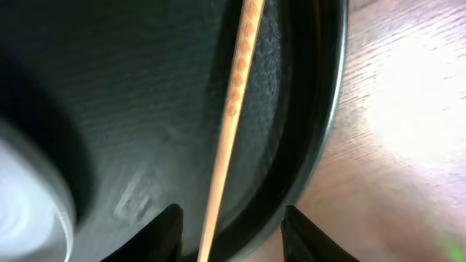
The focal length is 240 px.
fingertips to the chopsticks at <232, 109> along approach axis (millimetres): 47
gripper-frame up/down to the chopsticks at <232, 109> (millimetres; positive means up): 29
